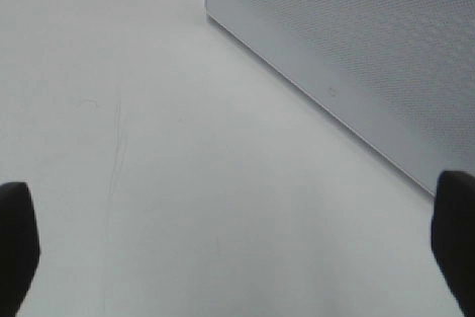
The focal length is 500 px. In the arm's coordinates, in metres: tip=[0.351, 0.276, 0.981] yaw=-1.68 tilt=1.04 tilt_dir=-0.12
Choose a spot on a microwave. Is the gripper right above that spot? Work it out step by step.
Microwave: pixel (394, 21)
Spot straight below the gripper: below the image
Offset right in the image ≈ 0.113 m
Offset up in the image ≈ 0.205 m
Image right, in the arm's axes = (cos(yaw), sin(yaw)) = (cos(-1.68), sin(-1.68)) = (-0.109, -0.994)
Image up, in the arm's axes = (-sin(yaw), cos(yaw)) = (0.994, -0.109)
Move = offset right * image right + offset up * image up = 0.113 * (-0.109, -0.994) + 0.205 * (0.994, -0.109) = (0.191, -0.135) m
Goal = tip + move = (0.351, 0.276) + (0.191, -0.135) = (0.542, 0.141) m
Length of the move = sqrt(0.191^2 + (-0.135)^2) = 0.234 m
Lined up (within 0.02 m)? 0.234 >= 0.02, so no
